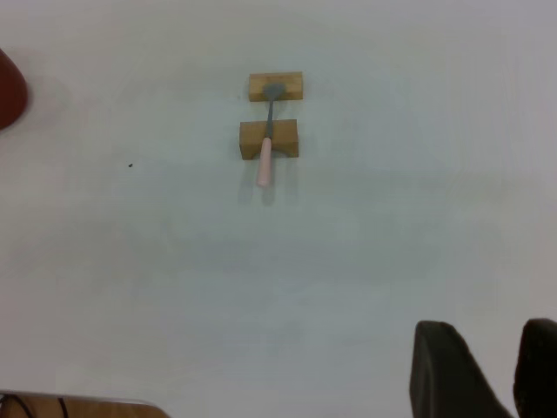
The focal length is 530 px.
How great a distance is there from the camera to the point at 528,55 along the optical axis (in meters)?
0.62

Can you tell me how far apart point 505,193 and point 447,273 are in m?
0.11

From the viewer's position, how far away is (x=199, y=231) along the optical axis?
53.3 centimetres

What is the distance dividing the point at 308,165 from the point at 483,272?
0.20 m

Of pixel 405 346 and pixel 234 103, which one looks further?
pixel 234 103

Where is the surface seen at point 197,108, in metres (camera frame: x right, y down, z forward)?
(-0.088, -0.121, 0.611)

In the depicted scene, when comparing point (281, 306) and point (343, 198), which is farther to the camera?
point (343, 198)

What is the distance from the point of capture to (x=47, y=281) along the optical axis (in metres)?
0.52

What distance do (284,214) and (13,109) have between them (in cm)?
33.6

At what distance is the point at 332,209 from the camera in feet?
1.75

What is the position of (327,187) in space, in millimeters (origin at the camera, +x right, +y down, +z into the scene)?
(56, -27, 548)

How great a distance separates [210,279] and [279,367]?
10.6cm

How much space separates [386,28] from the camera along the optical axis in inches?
25.78

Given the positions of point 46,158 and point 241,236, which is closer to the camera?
point 241,236

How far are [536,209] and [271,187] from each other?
261 millimetres

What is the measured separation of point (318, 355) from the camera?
1.523ft

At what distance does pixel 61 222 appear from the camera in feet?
1.79

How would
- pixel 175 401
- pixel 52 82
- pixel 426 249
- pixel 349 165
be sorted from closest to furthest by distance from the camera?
pixel 175 401 → pixel 426 249 → pixel 349 165 → pixel 52 82

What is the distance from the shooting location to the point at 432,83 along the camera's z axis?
1.995ft

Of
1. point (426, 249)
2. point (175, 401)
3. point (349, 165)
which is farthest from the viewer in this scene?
point (349, 165)

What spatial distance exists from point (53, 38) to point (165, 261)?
36.1cm

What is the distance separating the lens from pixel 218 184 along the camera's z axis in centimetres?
55.9

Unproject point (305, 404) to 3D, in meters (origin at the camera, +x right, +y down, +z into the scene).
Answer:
(0.027, 0.160, 0.445)
